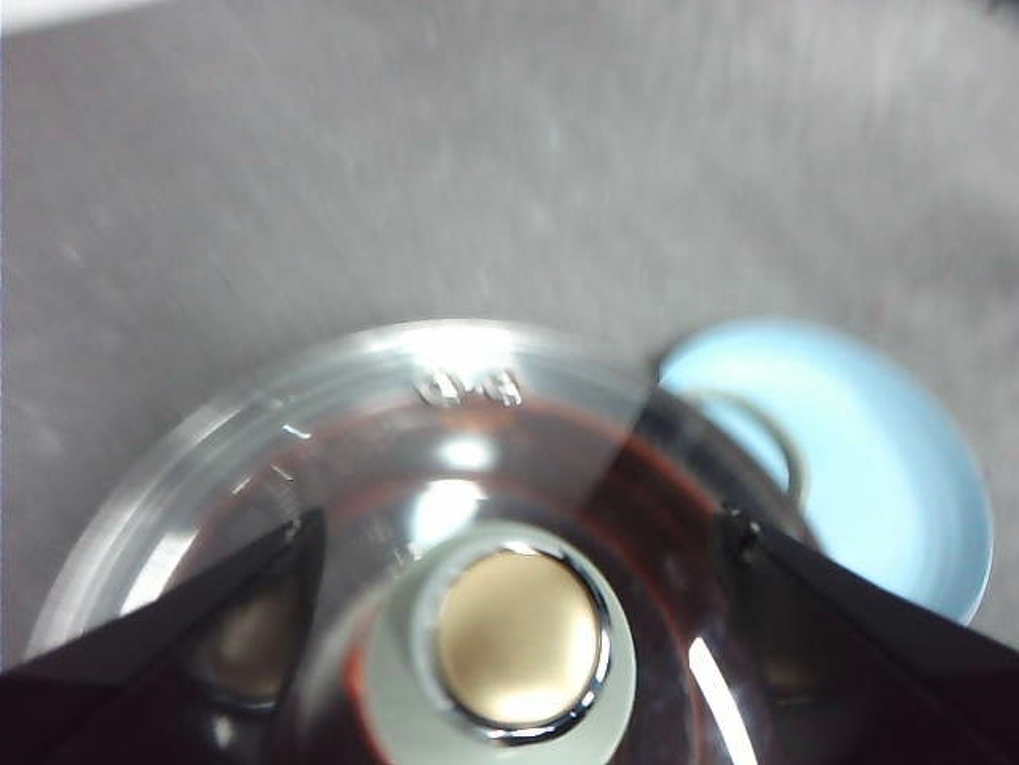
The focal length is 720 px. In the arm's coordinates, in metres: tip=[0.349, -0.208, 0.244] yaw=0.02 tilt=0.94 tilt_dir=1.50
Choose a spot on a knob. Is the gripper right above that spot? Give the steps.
Knob: at (518, 639)
Going straight down, the gripper lands at: (502, 591)
Error right in the image ≈ 0.004 m
Error up in the image ≈ -0.010 m
Image right, in the arm's axes = (cos(yaw), sin(yaw)) = (cos(0.02), sin(0.02)) = (1.000, 0.020)
Image up, in the arm's axes = (-sin(yaw), cos(yaw)) = (-0.020, 1.000)
Move = error right × image right + error up × image up = 0.004 × (1.000, 0.020) + (-0.010) × (-0.020, 1.000) = (0.004, -0.010) m
Target = tip + move = (0.349, -0.208) + (0.004, -0.010) = (0.353, -0.218) m
Distance to move = √(0.004² + (-0.010)²) = 0.011 m
Lined up (within 0.02 m)? 0.011 < 0.02, so yes
